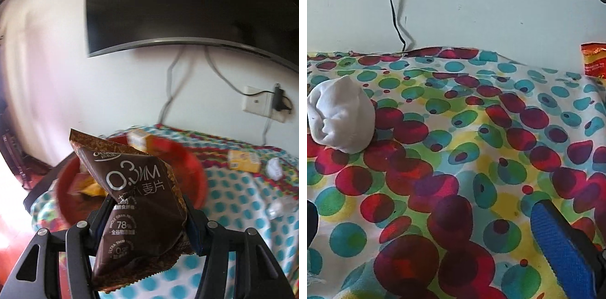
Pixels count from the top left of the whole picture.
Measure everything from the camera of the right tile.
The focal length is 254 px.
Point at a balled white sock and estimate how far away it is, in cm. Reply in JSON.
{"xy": [341, 117], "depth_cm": 18.0}
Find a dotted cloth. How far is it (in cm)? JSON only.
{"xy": [434, 162], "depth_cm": 19.2}
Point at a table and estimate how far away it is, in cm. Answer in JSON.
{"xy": [467, 138], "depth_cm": 19.7}
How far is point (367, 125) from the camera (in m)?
0.195
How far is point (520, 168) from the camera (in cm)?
18.3
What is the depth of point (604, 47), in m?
0.261
